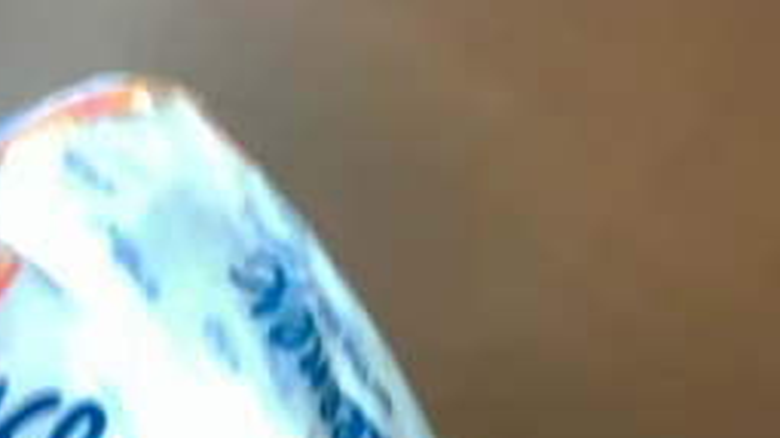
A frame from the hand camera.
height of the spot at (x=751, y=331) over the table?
Relative to the table, the height of the spot at (x=751, y=331) is 0.0cm.
